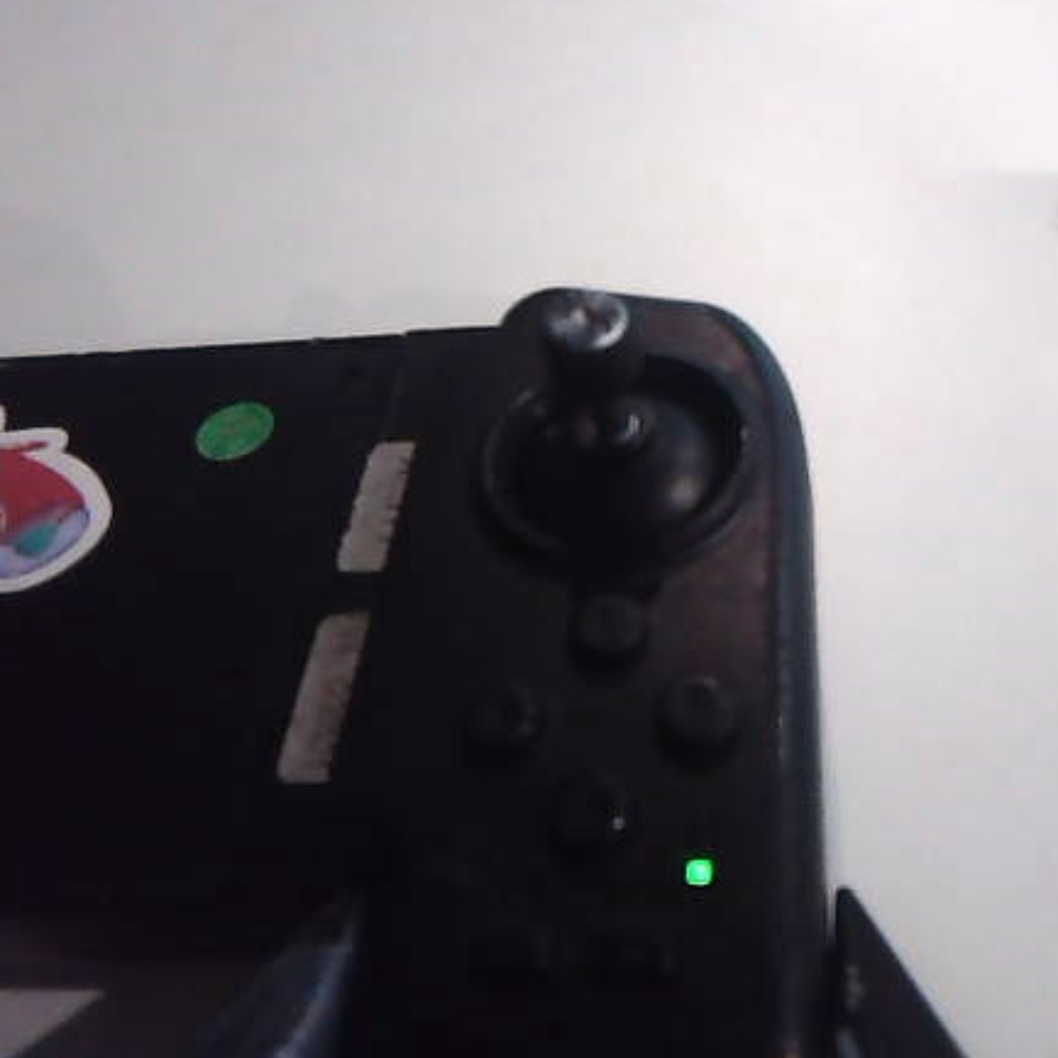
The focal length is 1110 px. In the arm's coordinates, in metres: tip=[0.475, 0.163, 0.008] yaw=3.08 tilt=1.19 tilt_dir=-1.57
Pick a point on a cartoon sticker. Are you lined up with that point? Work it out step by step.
Cartoon sticker: at (3, 509)
Going straight down, the gripper lands at: (594, 902)
Gap right in the image ≈ -0.082 m
Gap up in the image ≈ 0.050 m
Image right, in the arm's axes = (cos(yaw), sin(yaw)) = (cos(3.08), sin(3.08)) = (-0.998, 0.062)
Image up, in the arm's axes = (-sin(yaw), cos(yaw)) = (-0.062, -0.998)
Move = gap right × image right + gap up × image up = -0.082 × (-0.998, 0.062) + 0.050 × (-0.062, -0.998) = (0.079, -0.055) m
Goal = tip + move = (0.475, 0.163) + (0.079, -0.055) = (0.554, 0.108) m
Distance to move = √(0.079² + (-0.055)²) = 0.096 m
Lined up (within 0.02 m)? 0.096 ≥ 0.02, so no
